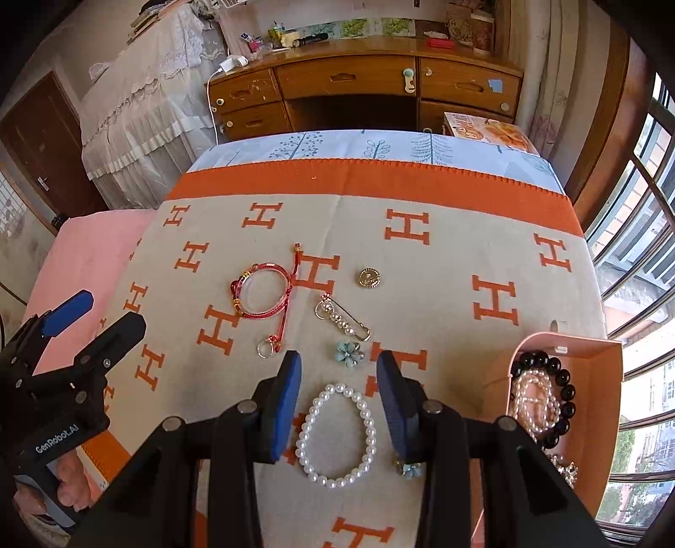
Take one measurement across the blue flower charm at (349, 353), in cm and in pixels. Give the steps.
Actual size ≈ 2.2 cm
Endpoints: (337, 346), (361, 360)
Size in pixels = √((361 - 337)² + (360 - 346)²) = 28 px
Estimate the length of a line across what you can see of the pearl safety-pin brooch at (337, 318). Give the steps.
Actual size ≈ 5.4 cm
Endpoints: (318, 302), (364, 341)
Size in pixels = √((364 - 318)² + (341 - 302)²) = 60 px
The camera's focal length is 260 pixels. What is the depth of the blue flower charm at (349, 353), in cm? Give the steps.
Distance = focal length · actual size / size in pixels = 260 · 2.2 / 28 = 20.4 cm
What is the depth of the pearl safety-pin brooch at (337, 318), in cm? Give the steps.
Distance = focal length · actual size / size in pixels = 260 · 5.4 / 60 = 23.4 cm
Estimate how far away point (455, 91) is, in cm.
57.2
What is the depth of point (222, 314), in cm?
24.4
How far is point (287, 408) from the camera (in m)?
0.088
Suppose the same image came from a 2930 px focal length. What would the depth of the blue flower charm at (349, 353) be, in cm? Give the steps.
Distance = focal length · actual size / size in pixels = 2930 · 2.2 / 28 = 230.2 cm
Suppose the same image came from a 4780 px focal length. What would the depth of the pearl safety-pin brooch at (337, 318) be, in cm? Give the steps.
Distance = focal length · actual size / size in pixels = 4780 · 5.4 / 60 = 430.2 cm
